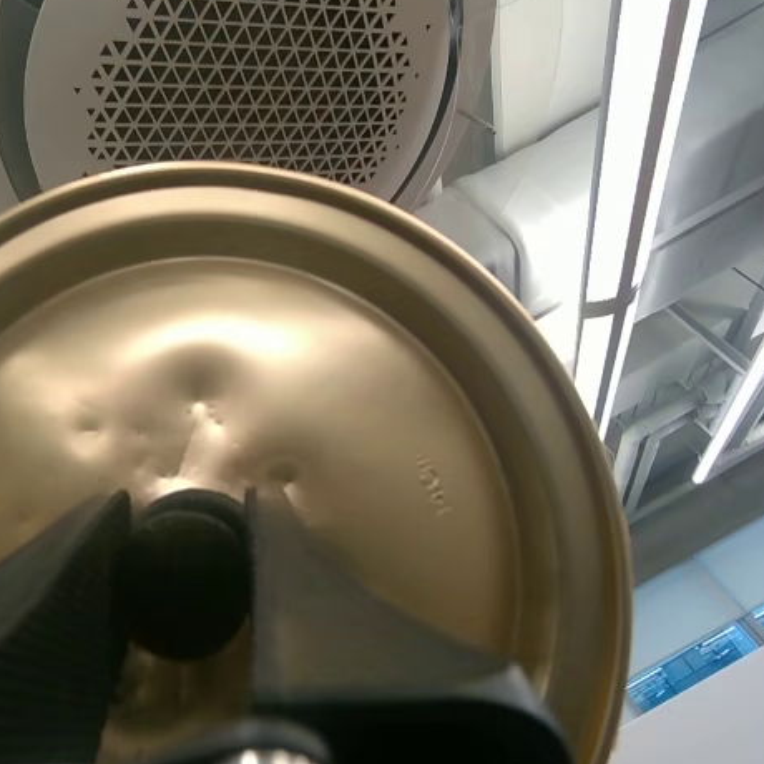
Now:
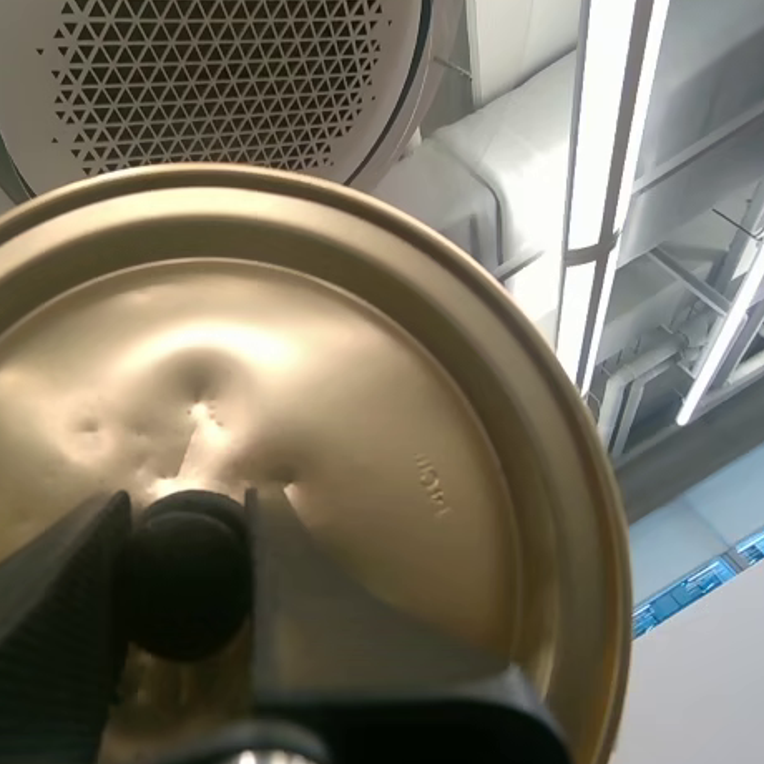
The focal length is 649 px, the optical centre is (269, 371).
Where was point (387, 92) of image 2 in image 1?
[412, 142]
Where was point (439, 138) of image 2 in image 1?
[460, 187]
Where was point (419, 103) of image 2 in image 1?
[442, 154]
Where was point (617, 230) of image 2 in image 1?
[635, 284]
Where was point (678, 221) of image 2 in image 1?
[697, 278]
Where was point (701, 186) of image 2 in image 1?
[721, 245]
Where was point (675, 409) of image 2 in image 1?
[691, 466]
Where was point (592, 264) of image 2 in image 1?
[609, 317]
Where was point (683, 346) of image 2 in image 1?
[700, 403]
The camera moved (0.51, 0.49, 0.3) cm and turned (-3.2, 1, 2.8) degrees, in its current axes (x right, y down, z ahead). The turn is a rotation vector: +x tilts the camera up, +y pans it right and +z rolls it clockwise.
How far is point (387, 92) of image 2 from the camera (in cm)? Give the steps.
In image 1: (412, 142)
Lens distortion: small
With the camera's turn undone = (412, 142) rotated by (3.2, -1, -2.8) degrees = (391, 95)
Parallax in x = 391 − 387 = 4 px, too small to triangulate
Depth by eye ≈ 121.4 cm
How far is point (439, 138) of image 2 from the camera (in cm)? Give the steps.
In image 1: (460, 187)
Lens distortion: small
With the camera's turn undone = (460, 187) rotated by (3.2, -1, -2.8) degrees = (441, 139)
Parallax in x = 441 − 439 = 2 px, too small to triangulate
Depth by eye ≈ 196.2 cm
